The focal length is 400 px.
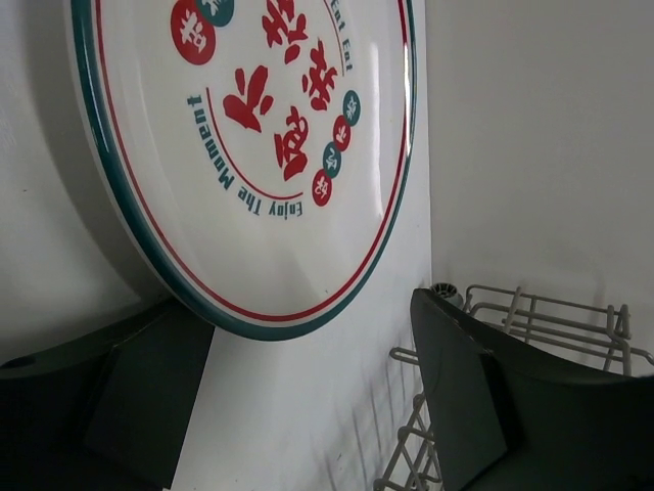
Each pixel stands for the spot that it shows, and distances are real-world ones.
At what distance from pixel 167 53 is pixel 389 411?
33.6 cm

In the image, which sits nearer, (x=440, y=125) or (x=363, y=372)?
(x=363, y=372)

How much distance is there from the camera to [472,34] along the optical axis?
294mm

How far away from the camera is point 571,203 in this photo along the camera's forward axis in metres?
0.318

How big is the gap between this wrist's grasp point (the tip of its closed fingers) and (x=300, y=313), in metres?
0.032

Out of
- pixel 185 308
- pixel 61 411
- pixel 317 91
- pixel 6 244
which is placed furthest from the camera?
pixel 317 91

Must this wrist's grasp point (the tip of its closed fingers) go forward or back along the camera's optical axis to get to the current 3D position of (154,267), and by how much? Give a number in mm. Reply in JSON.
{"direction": "back", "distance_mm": 36}

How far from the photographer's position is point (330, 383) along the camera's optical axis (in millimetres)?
254

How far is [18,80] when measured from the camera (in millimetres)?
92

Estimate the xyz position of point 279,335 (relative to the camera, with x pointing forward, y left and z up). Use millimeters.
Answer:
(162, 19, -35)

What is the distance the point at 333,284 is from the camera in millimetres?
203

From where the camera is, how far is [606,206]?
30.7 cm

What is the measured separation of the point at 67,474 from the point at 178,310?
0.163ft

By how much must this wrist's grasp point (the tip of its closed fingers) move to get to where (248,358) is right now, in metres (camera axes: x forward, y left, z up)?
(0.030, 0.029, -0.032)

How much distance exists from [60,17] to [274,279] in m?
0.112

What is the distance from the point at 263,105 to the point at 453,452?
13.6cm

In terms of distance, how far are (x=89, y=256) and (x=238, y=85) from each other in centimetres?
7.9

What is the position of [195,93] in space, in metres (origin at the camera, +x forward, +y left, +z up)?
(0.132, 0.043, 0.051)

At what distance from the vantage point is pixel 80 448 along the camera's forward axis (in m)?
0.070

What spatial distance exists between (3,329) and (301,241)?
0.391ft

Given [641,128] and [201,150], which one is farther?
[641,128]

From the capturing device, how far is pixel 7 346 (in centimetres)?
9.8

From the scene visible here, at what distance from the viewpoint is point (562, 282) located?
35.1cm

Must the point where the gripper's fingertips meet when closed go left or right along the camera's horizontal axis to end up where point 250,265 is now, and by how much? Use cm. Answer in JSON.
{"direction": "left", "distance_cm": 2.4}

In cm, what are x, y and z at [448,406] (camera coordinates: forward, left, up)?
(10.0, -3.0, -3.9)

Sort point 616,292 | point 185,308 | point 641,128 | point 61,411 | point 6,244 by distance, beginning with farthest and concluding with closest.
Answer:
point 616,292, point 641,128, point 185,308, point 6,244, point 61,411

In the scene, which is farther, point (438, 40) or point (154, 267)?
point (438, 40)
